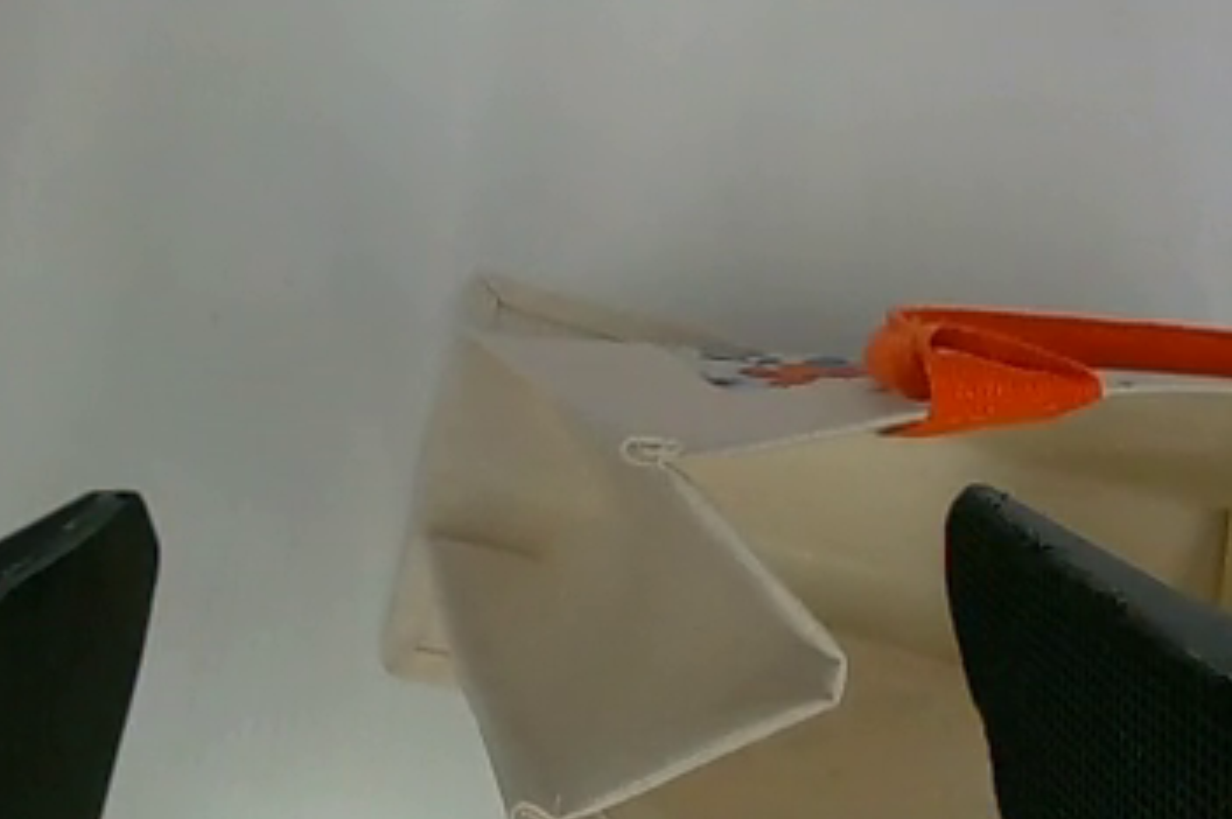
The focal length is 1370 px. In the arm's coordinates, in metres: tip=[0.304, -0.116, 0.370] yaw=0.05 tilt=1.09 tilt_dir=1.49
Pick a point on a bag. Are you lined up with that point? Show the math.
Bag: at (677, 589)
Where the gripper would land if it went straight down: (315, 594)
Offset right in the picture ≈ 0.068 m
Offset up in the picture ≈ -0.003 m
Picture right, in the arm's axes = (cos(yaw), sin(yaw)) = (cos(0.05), sin(0.05)) = (0.999, 0.050)
Picture up, in the arm's axes = (-sin(yaw), cos(yaw)) = (-0.050, 0.999)
Move = offset right × picture right + offset up × picture up = 0.068 × (0.999, 0.050) + (-0.003) × (-0.050, 0.999) = (0.068, 0.000) m
New position = tip + move = (0.304, -0.116) + (0.068, 0.000) = (0.372, -0.116) m
Distance to move = √(0.068² + 0.000²) = 0.068 m
Lined up (within 0.02 m)? 0.068 ≥ 0.02, so no
